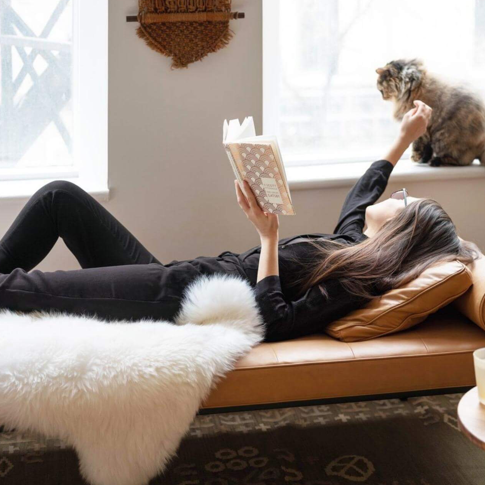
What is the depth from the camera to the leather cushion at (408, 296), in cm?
208.4
